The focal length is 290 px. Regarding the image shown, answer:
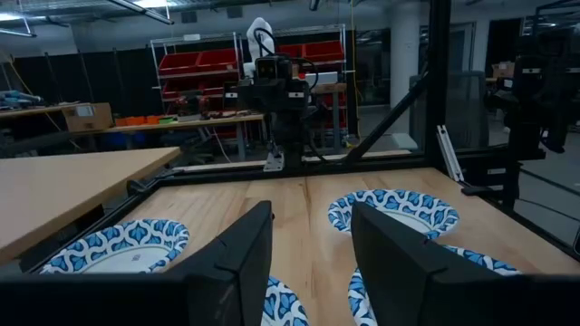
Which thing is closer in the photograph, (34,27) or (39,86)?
(39,86)

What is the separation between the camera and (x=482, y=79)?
181.2 centimetres

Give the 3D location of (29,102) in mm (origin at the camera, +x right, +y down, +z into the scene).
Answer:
(-3216, -779, 3555)

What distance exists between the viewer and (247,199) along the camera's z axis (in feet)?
2.17

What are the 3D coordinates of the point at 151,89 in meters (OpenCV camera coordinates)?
(-1.950, -1.073, 4.057)

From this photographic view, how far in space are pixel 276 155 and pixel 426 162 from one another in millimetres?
407

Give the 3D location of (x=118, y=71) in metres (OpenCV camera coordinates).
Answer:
(-2.388, -1.297, 3.996)

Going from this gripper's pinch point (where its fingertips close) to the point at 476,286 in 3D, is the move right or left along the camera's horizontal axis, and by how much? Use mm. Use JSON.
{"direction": "right", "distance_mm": 20}

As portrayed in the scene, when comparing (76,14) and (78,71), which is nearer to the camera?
(78,71)

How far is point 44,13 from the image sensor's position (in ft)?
14.35

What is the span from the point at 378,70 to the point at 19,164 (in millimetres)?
4610

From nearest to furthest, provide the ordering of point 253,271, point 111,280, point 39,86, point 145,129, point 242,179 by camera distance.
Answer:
point 111,280, point 253,271, point 242,179, point 145,129, point 39,86

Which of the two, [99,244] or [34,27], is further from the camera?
[34,27]

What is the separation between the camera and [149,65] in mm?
4033

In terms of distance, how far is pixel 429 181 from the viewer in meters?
0.67

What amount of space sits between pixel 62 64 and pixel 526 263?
17.267 feet

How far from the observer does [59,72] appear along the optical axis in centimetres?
401.7

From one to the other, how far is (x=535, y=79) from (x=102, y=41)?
5521 mm

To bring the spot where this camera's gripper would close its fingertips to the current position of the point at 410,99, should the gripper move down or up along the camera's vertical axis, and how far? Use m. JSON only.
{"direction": "up", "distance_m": 0.183}

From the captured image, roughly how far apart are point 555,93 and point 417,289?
793mm

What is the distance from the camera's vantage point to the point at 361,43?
4628 millimetres

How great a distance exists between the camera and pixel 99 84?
405.0 cm

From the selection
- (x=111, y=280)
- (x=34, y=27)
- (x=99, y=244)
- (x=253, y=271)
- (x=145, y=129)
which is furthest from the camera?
(x=34, y=27)

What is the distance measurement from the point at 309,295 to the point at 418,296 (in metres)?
0.32

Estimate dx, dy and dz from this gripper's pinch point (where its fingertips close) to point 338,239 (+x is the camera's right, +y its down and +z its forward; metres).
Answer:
(0.064, 0.098, 0.361)

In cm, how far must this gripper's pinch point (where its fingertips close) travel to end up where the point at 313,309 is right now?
26.6

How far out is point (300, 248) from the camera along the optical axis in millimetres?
453
